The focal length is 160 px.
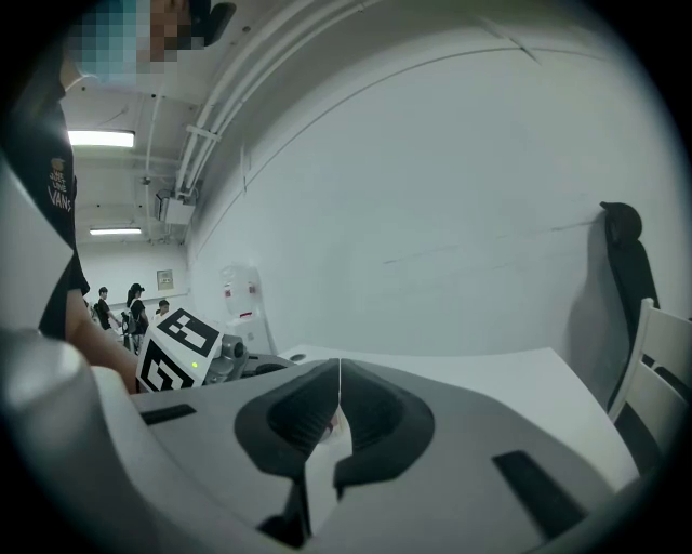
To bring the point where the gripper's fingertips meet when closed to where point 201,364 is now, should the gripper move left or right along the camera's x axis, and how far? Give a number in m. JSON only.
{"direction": "left", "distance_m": 0.113}

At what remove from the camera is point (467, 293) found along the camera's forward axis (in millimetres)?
547

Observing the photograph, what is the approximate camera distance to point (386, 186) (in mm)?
678

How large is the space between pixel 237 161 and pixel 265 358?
2.244 meters

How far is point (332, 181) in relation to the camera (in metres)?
0.826

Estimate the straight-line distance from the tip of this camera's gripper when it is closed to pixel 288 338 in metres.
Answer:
1.184

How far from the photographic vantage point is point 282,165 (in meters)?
1.039

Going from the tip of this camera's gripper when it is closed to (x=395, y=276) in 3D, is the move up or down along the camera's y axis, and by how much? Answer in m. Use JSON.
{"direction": "up", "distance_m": 0.059}

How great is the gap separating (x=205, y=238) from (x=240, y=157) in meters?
1.482

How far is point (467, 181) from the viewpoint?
1.640 ft

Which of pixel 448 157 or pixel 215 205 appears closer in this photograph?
pixel 448 157

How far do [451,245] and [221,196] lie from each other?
251.3 cm

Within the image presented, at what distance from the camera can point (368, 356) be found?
50.2cm

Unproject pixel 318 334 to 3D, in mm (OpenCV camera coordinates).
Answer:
(-163, 352, 969)

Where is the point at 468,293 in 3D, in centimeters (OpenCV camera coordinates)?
(48.0, 6.2, 54.5)

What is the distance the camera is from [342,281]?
846 mm

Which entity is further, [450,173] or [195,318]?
[450,173]

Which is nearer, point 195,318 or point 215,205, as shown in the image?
point 195,318

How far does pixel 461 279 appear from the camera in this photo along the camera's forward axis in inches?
21.93

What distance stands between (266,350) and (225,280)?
2.180 ft

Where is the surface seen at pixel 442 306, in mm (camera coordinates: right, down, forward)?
(397, 118, 601)

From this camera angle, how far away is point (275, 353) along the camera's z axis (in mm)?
1263

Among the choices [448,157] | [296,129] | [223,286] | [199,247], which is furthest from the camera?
[199,247]

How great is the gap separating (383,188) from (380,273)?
1.284 feet

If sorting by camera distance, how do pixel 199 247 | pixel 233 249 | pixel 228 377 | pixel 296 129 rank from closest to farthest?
pixel 228 377 < pixel 296 129 < pixel 233 249 < pixel 199 247

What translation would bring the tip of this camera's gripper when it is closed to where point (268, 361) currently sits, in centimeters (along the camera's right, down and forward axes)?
(-9.3, 5.8, 8.4)

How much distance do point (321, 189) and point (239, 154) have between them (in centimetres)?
154.1
